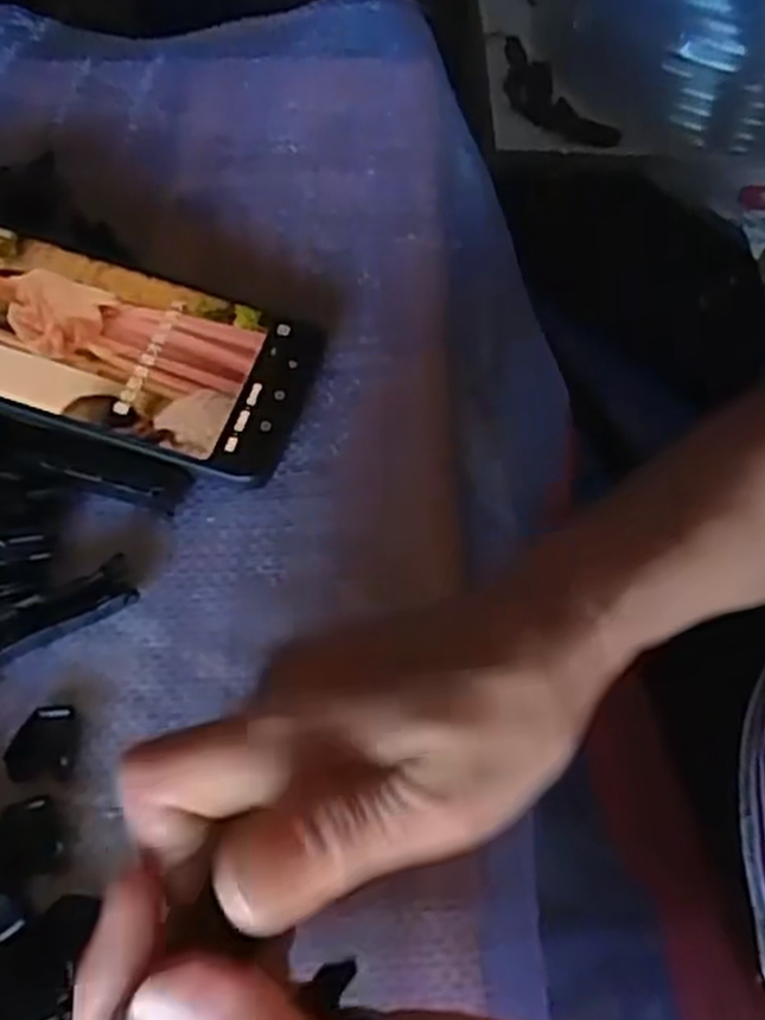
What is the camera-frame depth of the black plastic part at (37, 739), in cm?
29.5
